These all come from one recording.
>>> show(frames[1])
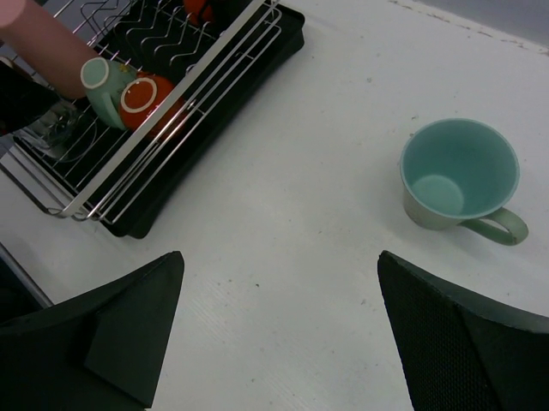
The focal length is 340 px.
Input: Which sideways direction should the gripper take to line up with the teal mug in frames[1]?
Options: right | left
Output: right
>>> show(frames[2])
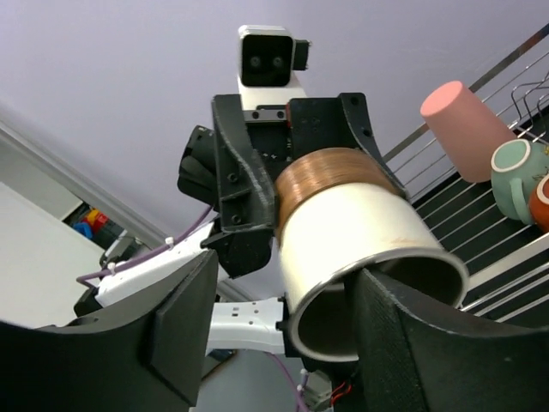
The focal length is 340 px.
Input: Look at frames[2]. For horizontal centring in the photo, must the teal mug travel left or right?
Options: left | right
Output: left
